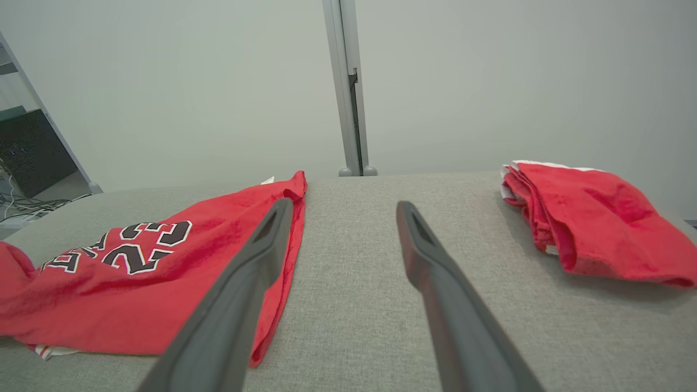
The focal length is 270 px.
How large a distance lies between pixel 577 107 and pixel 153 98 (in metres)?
1.075

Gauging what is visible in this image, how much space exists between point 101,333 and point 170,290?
2.44 inches

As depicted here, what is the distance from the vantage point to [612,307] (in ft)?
0.657

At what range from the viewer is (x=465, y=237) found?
0.284 meters

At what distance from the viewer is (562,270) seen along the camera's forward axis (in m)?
0.234

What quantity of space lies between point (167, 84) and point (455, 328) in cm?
88.1

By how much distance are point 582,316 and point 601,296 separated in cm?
3.1

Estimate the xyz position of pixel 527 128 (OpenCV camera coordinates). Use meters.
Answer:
(0.424, -0.150, 0.617)

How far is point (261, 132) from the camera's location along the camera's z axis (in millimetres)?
732

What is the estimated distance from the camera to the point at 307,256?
28.5cm

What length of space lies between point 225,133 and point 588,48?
34.62 inches

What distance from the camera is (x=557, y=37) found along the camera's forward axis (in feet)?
1.695

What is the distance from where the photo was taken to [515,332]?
0.194 metres

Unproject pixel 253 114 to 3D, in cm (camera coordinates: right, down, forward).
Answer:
(-25.2, -21.0, 70.9)

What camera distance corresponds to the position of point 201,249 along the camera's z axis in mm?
289

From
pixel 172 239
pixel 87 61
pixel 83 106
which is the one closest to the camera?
pixel 172 239

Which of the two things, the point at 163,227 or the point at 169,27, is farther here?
the point at 169,27

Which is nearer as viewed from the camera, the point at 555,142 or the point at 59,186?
the point at 555,142

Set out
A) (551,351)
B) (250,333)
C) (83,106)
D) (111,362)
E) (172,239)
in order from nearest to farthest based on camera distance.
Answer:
(250,333)
(551,351)
(111,362)
(172,239)
(83,106)

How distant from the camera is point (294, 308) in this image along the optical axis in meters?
0.233

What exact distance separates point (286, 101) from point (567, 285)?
0.652 meters

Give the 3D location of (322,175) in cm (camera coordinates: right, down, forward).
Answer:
(-7.4, -4.9, 77.5)

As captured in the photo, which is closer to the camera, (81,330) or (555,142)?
(81,330)
